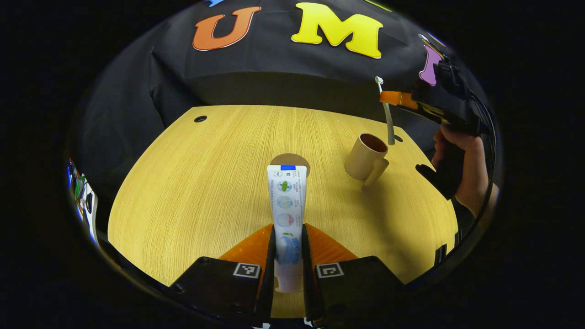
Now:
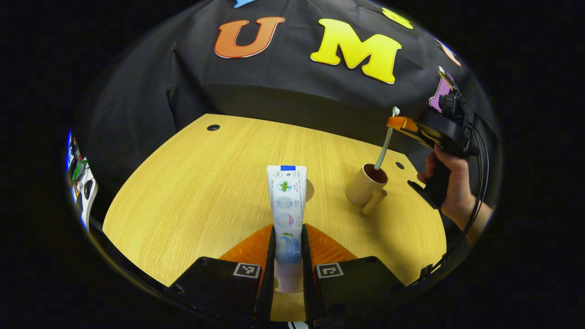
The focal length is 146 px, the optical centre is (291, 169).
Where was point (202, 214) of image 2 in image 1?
[195, 206]
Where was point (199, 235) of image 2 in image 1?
[193, 228]
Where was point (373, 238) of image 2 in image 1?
[380, 215]
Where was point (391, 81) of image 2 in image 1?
[377, 56]
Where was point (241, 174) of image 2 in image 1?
[232, 159]
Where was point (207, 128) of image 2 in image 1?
[194, 120]
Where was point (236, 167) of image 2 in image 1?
[226, 153]
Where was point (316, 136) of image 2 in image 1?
[307, 115]
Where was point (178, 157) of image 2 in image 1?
[167, 153]
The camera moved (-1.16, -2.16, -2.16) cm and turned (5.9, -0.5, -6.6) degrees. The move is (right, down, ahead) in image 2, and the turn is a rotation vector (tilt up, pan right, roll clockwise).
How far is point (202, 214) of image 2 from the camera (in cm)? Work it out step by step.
Match in image 1: (195, 206)
Lens distortion: too large to triangulate
Estimated depth ≈ 23.9 cm
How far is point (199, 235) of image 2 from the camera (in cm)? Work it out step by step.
Match in image 1: (193, 228)
Lens distortion: too large to triangulate
Estimated depth ≈ 20.4 cm
